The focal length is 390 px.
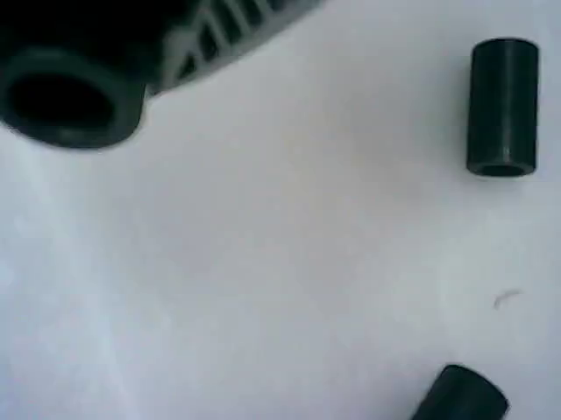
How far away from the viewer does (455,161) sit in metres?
0.189

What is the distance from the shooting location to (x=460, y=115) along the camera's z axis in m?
0.186

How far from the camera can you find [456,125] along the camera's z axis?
187mm

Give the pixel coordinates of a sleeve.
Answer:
(63, 98)
